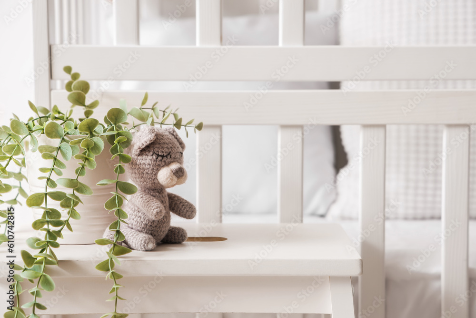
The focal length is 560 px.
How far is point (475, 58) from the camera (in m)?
0.839
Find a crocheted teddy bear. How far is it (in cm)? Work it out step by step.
Pixel: (153, 190)
Edge pixels: (149, 250), (160, 128)
Size in pixels = √((160 − 149)² + (250 − 128)²) = 122 px
Physical size ≈ 14.6 cm
Distance = focal length × physical size ÷ size in pixels = 560 × 14.6 ÷ 122 = 67.0 cm
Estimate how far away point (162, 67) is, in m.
0.845
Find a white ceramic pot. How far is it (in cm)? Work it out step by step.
Pixel: (90, 202)
Edge pixels: (38, 138), (104, 229)
Size in pixels = √((104 − 38)² + (229 − 138)²) = 112 px
Physical size ≈ 14.2 cm
Distance = focal length × physical size ÷ size in pixels = 560 × 14.2 ÷ 112 = 71.0 cm
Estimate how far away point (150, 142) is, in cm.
64.9
